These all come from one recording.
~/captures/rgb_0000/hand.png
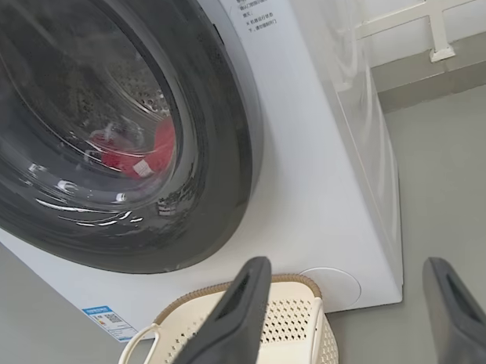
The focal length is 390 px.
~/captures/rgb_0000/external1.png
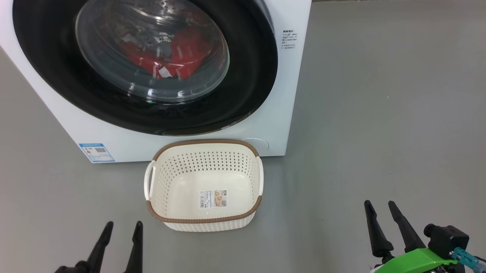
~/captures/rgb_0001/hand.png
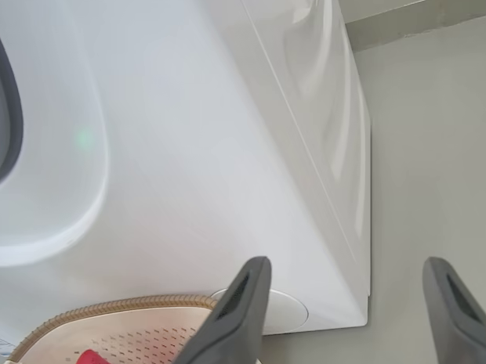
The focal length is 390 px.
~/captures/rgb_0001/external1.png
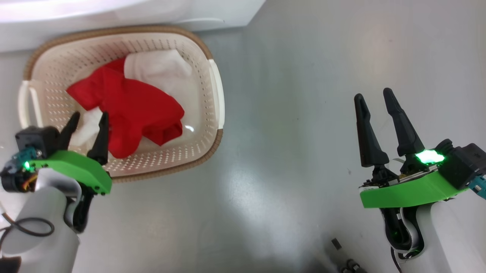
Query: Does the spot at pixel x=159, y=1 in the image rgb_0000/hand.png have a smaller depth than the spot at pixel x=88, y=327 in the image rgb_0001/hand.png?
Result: Yes
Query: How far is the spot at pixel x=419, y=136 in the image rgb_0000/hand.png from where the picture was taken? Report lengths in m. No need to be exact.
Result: 1.00m
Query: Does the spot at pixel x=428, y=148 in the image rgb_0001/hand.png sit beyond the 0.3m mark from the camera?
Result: Yes
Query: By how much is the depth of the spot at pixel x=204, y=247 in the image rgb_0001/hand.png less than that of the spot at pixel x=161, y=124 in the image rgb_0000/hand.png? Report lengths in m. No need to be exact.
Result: 0.27m
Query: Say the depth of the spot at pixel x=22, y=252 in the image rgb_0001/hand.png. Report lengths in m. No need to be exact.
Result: 0.43m
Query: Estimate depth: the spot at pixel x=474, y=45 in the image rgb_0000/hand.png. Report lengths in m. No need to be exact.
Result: 1.16m
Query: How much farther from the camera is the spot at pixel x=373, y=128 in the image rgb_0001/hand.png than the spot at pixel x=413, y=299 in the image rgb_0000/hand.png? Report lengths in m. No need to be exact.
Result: 0.14m
